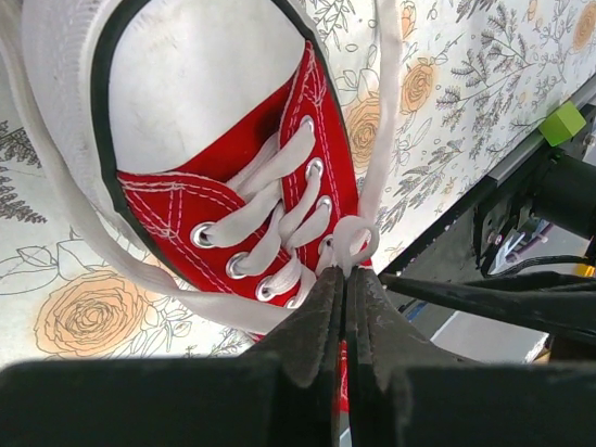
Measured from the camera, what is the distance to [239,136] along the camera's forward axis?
136mm

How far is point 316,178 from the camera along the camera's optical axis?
161mm

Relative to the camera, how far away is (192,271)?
15.0cm

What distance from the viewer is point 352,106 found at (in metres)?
0.224

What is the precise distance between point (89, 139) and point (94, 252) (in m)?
0.067

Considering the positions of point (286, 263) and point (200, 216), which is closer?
point (200, 216)

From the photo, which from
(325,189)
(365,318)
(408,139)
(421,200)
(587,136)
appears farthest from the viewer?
(587,136)

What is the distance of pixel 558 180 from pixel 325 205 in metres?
0.306

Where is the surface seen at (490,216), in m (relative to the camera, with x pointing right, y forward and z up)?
(0.157, 0.365, 0.006)

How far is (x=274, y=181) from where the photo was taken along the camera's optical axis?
0.498ft

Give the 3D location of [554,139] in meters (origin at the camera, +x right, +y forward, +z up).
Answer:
(0.228, 0.389, 0.075)

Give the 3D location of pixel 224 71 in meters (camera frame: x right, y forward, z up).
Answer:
(-0.018, 0.121, 0.039)

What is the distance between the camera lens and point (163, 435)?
3.1 centimetres

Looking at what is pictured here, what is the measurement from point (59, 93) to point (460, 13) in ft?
0.698

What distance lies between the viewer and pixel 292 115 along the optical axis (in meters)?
0.143

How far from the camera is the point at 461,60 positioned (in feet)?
0.868

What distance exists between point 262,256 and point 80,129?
0.061 metres

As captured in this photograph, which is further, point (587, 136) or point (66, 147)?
point (587, 136)

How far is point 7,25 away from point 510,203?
36.7cm

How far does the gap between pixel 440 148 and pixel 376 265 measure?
87 millimetres

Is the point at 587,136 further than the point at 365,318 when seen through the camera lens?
Yes

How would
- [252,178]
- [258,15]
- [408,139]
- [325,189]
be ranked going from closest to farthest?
[258,15]
[252,178]
[325,189]
[408,139]

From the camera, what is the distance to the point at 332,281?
0.123 metres
